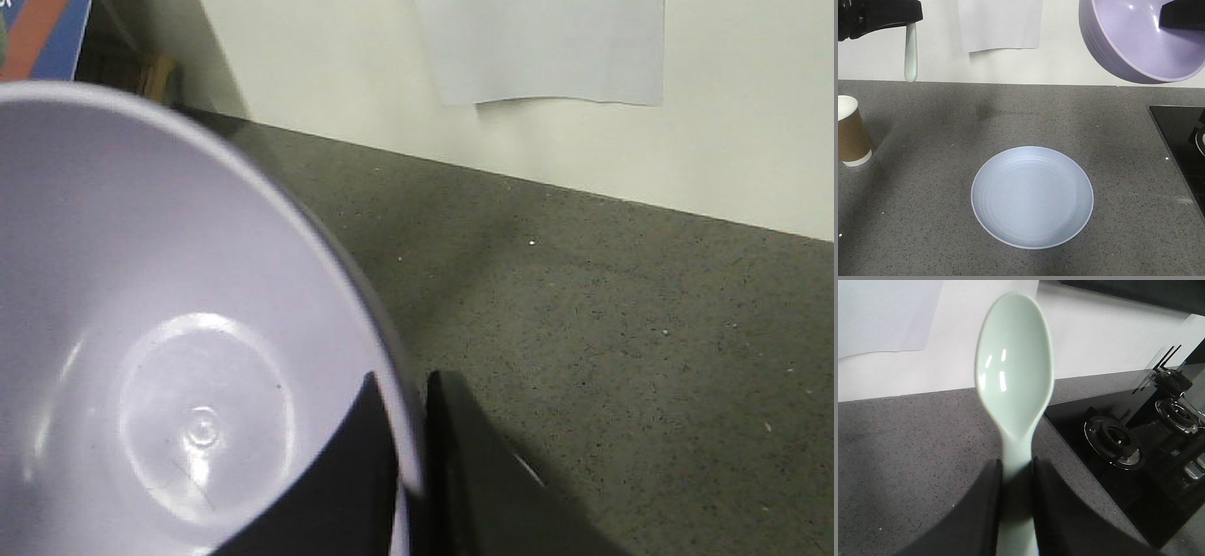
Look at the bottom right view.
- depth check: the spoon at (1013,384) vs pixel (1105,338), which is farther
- Pixel (1105,338).
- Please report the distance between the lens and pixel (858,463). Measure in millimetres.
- 449 mm.
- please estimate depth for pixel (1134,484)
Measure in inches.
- 26.5 in.
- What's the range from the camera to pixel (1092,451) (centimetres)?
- 69.5 cm.
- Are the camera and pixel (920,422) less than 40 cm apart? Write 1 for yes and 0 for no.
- 0
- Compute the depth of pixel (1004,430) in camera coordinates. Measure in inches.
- 4.8 in.
